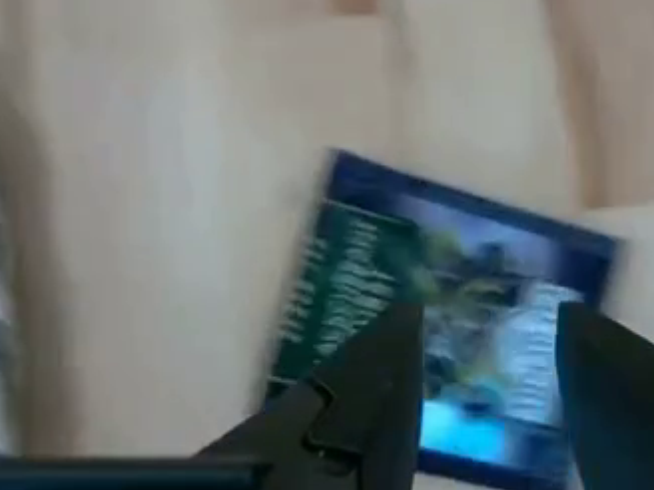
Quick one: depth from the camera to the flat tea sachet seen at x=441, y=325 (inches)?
5.8 in.

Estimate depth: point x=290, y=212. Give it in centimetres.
15.3 cm.

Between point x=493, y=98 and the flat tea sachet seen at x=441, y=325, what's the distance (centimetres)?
6.0 cm.

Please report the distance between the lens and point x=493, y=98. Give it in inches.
6.3 in.

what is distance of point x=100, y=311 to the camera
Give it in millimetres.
148 mm.

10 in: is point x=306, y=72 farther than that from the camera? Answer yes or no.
No.

